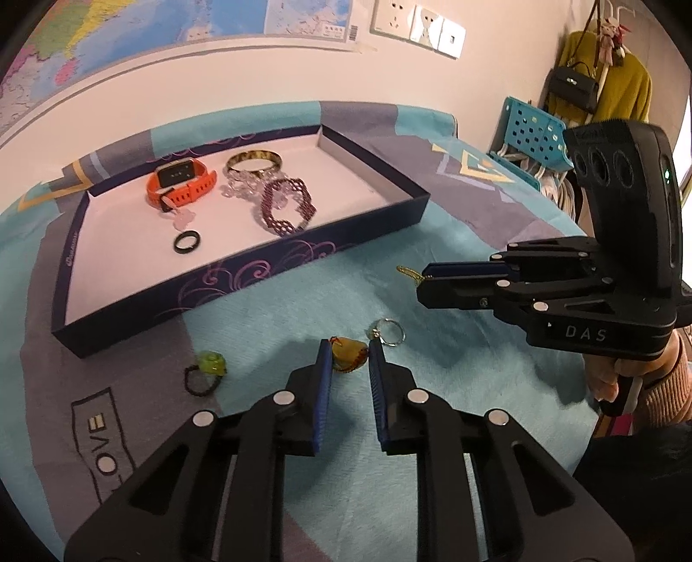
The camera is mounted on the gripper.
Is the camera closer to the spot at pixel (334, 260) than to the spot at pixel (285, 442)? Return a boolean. false
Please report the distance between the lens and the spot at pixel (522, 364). It's about 6 inches away.
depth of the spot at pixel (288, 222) 7 inches.
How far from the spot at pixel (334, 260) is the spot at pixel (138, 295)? Somewhere around 5 inches.
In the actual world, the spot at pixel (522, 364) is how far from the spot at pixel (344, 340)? About 5 inches, straight-line.
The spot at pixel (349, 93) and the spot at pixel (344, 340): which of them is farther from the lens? It would be the spot at pixel (349, 93).
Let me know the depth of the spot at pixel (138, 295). It's 4 inches away.
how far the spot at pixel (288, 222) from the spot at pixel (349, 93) Around 13 inches, point to point.
